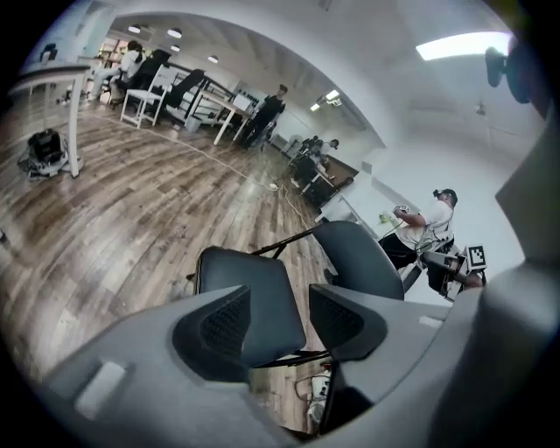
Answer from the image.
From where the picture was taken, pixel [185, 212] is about 3.0ft away.
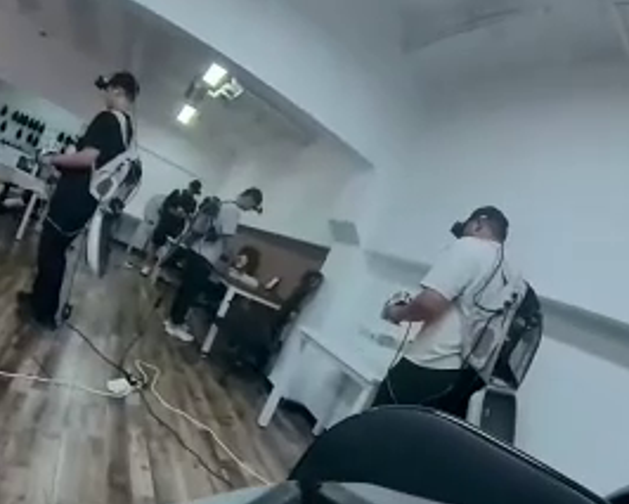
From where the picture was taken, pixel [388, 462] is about 1.1ft away.
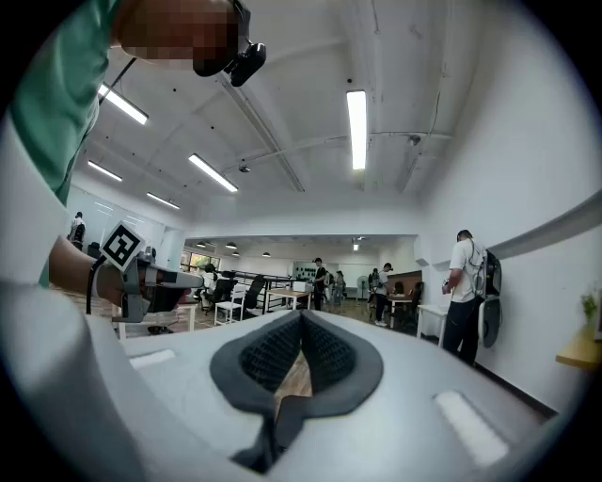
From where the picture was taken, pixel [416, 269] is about 10.6ft away.
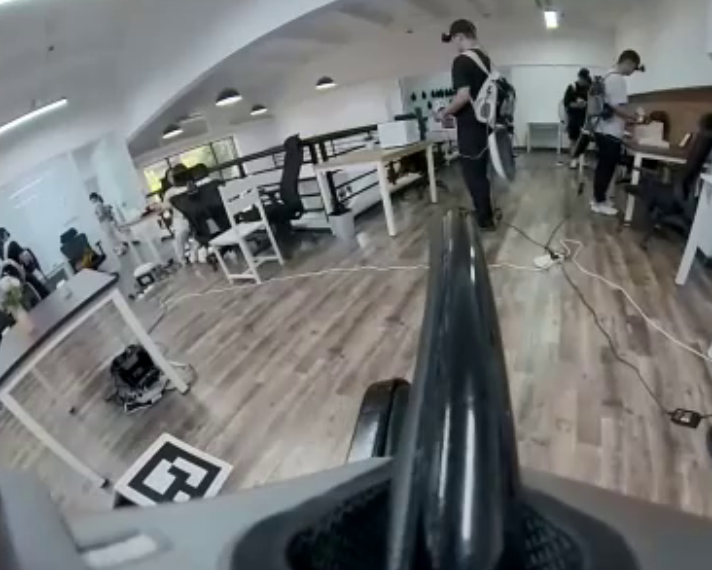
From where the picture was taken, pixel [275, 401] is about 4.7ft away.
